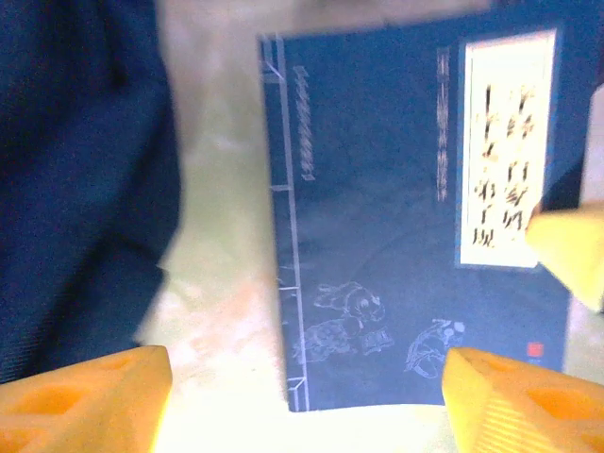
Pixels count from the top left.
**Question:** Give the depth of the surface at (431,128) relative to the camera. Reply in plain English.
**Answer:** From the lens, the surface at (431,128) is about 15.9 centimeters away.

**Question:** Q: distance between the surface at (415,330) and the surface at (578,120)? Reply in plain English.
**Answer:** Straight-line distance, the surface at (415,330) to the surface at (578,120): 11.3 centimeters.

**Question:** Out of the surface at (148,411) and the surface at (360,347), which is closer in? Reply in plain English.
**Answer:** Weighing the surface at (148,411) against the surface at (360,347) for camera distance, the nearer is the surface at (148,411).

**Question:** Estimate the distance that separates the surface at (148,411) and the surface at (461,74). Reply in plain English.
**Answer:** As the crow flies, the surface at (148,411) to the surface at (461,74) is 15.9 centimeters.

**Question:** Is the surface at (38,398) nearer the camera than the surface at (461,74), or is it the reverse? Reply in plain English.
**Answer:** For the surface at (38,398) versus the surface at (461,74), closer to the camera is the surface at (38,398).

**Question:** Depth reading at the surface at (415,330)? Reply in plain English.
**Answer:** The distance from the camera to the surface at (415,330) is 18.2 centimeters.

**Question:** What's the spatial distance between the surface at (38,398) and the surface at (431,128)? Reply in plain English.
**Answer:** In the real scene, the surface at (38,398) and the surface at (431,128) are separated by 15.8 centimeters, point to point.

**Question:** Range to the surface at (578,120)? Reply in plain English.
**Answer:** Relative to the camera, the surface at (578,120) sits at a depth of 14.1 centimeters.

